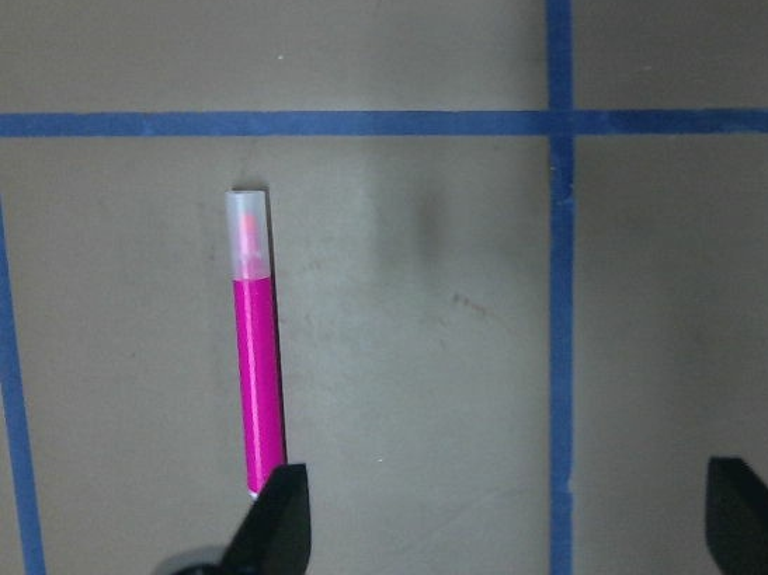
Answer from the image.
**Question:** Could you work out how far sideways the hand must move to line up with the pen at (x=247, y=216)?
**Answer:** 9.7 centimeters left, approximately.

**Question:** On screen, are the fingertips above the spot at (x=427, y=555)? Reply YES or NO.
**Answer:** YES.

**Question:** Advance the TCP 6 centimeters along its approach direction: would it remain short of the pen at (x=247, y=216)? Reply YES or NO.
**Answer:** YES

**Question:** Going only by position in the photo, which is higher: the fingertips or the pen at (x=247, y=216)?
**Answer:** The pen at (x=247, y=216) is higher in the photo.

